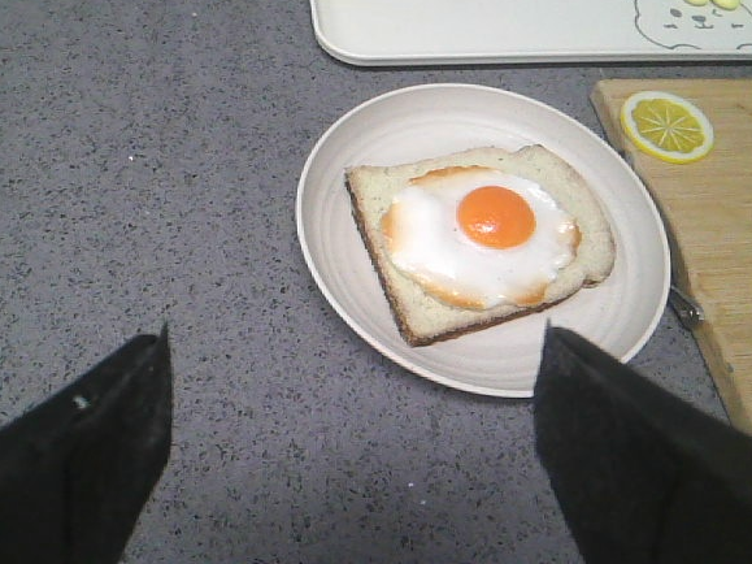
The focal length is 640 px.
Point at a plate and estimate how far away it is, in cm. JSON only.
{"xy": [416, 122], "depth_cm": 39.6}
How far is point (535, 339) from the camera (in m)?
0.33
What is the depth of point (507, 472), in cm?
29.2
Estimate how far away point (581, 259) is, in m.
0.34
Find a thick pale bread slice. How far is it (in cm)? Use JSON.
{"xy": [426, 320], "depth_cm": 31.1}
